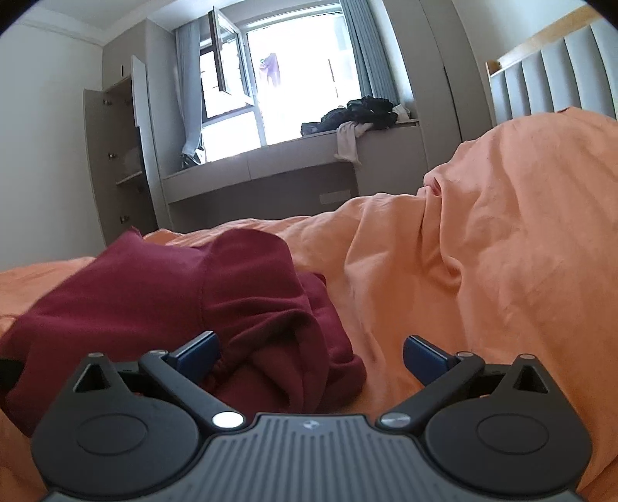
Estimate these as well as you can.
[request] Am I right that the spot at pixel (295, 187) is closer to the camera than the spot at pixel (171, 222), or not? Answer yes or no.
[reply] no
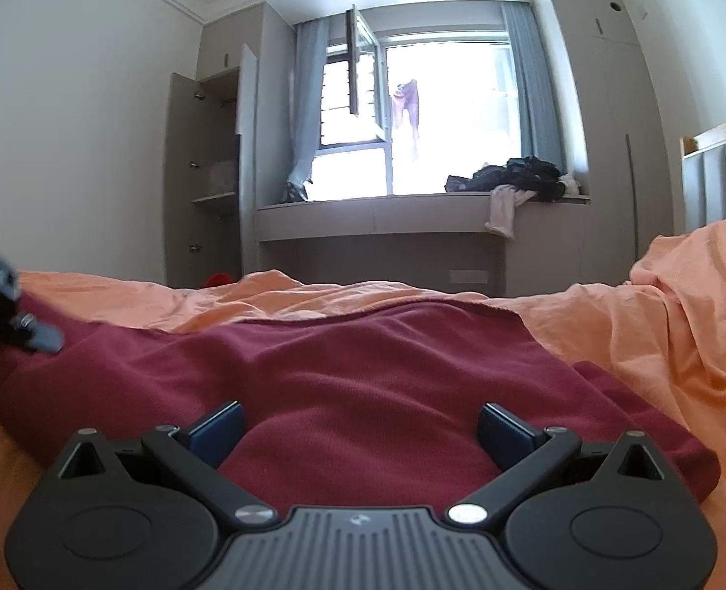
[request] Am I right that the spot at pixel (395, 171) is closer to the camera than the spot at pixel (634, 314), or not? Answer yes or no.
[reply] no
